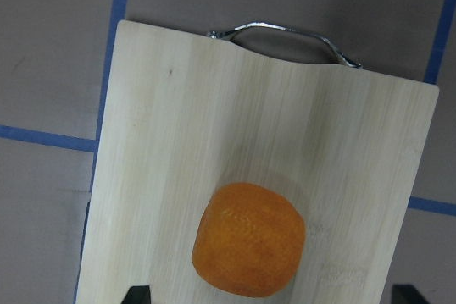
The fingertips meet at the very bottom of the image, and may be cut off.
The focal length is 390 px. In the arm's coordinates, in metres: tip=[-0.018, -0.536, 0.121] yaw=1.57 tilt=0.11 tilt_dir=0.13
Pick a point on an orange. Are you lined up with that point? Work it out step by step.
Orange: pixel (248, 244)
Where the gripper would land: (259, 244)
Gap right in the image ≈ -0.006 m
Gap up in the image ≈ 0.001 m
Image right, in the arm's axes = (cos(yaw), sin(yaw)) = (cos(1.57), sin(1.57)) = (0.001, 1.000)
Image up, in the arm's axes = (-sin(yaw), cos(yaw)) = (-1.000, 0.001)
Move = gap right * image right + gap up * image up = -0.006 * (0.001, 1.000) + 0.001 * (-1.000, 0.001) = (-0.001, -0.006) m
Goal = tip + move = (-0.018, -0.536) + (-0.001, -0.006) = (-0.019, -0.542) m
Length of the move = sqrt((-0.001)^2 + (-0.006)^2) = 0.006 m
Lined up (within 0.02 m)? 0.006 < 0.02, so yes
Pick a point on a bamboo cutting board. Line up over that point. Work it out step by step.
Bamboo cutting board: pixel (205, 114)
Where the gripper would land: (259, 244)
Gap right in the image ≈ -0.031 m
Gap up in the image ≈ 0.062 m
Image right, in the arm's axes = (cos(yaw), sin(yaw)) = (cos(1.57), sin(1.57)) = (0.001, 1.000)
Image up, in the arm's axes = (-sin(yaw), cos(yaw)) = (-1.000, 0.001)
Move = gap right * image right + gap up * image up = -0.031 * (0.001, 1.000) + 0.062 * (-1.000, 0.001) = (-0.062, -0.031) m
Goal = tip + move = (-0.018, -0.536) + (-0.062, -0.031) = (-0.080, -0.567) m
Length of the move = sqrt((-0.062)^2 + (-0.031)^2) = 0.069 m
Lined up before the move (within 0.02 m)? 0.069 >= 0.02, so no
